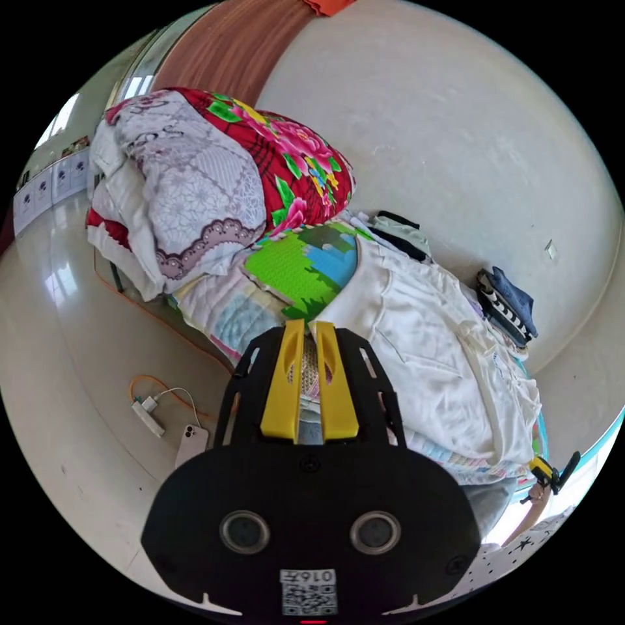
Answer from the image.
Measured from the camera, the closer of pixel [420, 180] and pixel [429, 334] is pixel [429, 334].
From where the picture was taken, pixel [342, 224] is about 77.7 centimetres away.
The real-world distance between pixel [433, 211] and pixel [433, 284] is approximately 75.1 centimetres.
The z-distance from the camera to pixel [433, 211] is 94.5 centimetres.
